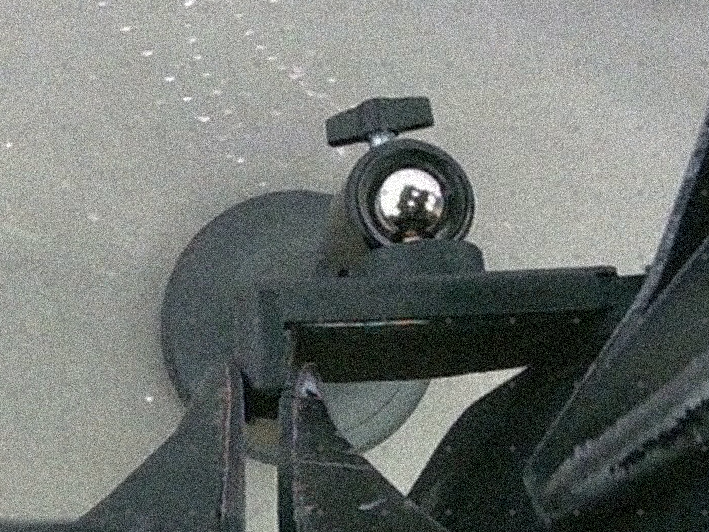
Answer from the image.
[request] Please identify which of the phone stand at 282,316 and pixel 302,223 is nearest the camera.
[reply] the phone stand at 282,316
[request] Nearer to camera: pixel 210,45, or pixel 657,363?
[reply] pixel 657,363
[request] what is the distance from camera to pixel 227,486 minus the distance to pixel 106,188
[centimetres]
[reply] -23.7cm
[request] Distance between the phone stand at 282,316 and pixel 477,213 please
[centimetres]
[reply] 23.4cm
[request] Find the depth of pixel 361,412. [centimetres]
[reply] 32.2cm
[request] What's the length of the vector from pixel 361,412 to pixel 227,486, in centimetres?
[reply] 23.6cm
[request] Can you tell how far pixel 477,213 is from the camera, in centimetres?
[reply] 35.8cm
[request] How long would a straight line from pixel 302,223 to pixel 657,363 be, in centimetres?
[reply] 25.1cm
